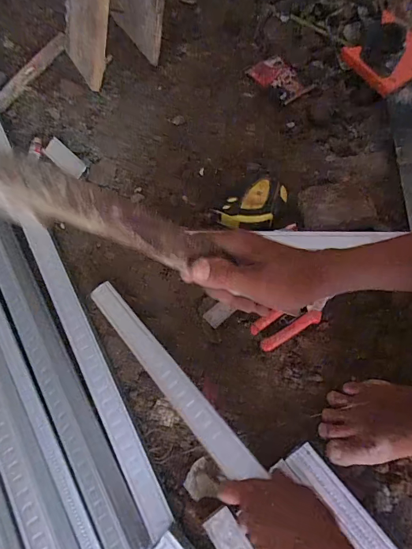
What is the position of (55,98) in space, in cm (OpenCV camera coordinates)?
(-28.3, -33.0, 69.8)

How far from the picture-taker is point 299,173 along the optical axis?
59.8 cm

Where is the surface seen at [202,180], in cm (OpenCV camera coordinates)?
(-0.6, -16.2, 64.0)

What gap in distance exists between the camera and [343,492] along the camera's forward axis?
426 mm

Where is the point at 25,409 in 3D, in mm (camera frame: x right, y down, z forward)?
(-221, 166, 457)

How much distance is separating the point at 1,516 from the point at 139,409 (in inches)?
7.30

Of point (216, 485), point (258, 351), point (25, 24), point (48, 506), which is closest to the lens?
point (48, 506)

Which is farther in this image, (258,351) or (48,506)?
(258,351)

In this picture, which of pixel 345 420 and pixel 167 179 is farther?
pixel 167 179

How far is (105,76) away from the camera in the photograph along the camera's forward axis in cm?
67.1

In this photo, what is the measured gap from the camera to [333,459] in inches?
17.71

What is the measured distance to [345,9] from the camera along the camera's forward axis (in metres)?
0.681

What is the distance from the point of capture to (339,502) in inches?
16.61

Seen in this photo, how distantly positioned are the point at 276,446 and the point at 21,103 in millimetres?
721

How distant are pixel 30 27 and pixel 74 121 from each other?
0.903ft

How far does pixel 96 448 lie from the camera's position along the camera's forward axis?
0.457 metres

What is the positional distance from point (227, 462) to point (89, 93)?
2.159 feet

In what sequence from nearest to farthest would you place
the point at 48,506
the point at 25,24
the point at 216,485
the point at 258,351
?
the point at 48,506, the point at 216,485, the point at 258,351, the point at 25,24

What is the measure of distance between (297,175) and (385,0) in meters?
0.351

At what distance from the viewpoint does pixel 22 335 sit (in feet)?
1.649

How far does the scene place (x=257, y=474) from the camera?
1.288 feet

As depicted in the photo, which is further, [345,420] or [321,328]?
[321,328]

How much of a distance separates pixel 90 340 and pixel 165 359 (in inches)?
4.67
